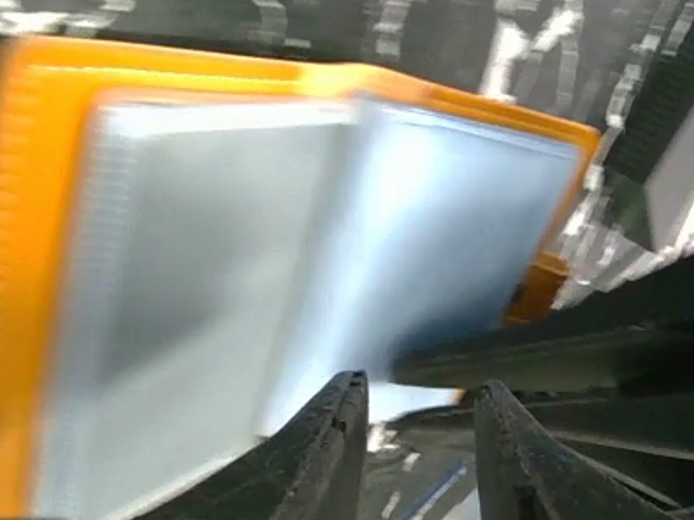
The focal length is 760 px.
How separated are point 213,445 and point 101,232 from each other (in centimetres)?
7.3

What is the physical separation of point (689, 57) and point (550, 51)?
155mm

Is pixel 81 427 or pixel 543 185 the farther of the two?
pixel 543 185

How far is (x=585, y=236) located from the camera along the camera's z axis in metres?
0.418

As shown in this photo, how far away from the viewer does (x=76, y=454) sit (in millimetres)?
146

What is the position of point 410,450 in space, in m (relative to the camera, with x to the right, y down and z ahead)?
(0.032, 0.095, 0.374)

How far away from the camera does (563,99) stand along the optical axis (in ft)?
0.916

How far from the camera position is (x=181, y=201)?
5.26 inches

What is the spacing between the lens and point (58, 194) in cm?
11.7

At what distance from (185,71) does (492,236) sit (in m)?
0.117

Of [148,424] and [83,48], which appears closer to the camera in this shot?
[83,48]

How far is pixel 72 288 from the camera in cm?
12.7

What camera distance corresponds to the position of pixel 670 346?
0.613 feet

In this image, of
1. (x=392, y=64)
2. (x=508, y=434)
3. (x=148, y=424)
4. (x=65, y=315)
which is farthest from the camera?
(x=392, y=64)

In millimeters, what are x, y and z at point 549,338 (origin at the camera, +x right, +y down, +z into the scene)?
(53, 20, 192)

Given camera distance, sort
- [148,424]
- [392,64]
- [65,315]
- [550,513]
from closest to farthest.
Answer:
[550,513] < [65,315] < [148,424] < [392,64]

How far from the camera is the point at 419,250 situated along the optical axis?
0.198 m

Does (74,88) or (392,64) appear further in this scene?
(392,64)

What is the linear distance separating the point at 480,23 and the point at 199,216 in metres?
0.103

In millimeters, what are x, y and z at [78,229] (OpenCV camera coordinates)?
(-41, -5, 122)

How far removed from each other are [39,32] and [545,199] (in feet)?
0.502

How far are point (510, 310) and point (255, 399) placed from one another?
0.104 metres

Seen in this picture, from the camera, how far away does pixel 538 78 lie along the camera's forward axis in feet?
0.821
